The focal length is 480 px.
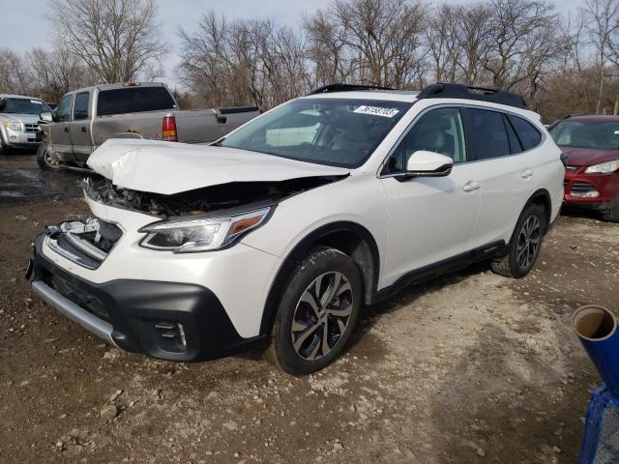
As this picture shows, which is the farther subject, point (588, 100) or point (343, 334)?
point (588, 100)

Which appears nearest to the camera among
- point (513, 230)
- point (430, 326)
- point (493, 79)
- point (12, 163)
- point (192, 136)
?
point (430, 326)

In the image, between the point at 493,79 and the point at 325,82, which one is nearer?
the point at 325,82

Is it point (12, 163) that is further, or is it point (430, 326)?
point (12, 163)

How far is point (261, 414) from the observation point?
2604mm

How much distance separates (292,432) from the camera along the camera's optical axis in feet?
8.14

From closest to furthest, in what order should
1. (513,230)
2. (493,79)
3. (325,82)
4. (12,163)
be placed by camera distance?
(513,230) → (12,163) → (325,82) → (493,79)

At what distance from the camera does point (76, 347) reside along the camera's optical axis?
3.09 m

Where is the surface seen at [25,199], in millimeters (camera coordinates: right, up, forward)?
(-4365, 498, 7445)

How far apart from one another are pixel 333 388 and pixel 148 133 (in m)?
6.26

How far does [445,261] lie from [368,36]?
109 feet

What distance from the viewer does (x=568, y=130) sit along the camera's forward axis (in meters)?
8.91

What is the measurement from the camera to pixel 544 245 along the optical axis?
6.32 metres

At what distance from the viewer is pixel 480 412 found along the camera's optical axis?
2.74 m

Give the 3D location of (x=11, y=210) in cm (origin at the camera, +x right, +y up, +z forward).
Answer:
(-408, 30, 662)

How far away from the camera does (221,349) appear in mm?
2420

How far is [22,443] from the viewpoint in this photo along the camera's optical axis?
7.49 ft

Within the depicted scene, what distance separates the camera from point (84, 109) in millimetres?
8859

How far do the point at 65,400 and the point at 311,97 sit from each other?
9.36 feet

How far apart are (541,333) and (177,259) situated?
2.88m

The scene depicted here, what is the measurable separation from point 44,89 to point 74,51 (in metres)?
6.06

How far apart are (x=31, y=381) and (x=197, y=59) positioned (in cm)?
3896

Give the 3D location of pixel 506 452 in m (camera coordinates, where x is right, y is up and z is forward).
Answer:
(0.99, -1.12, 2.44)
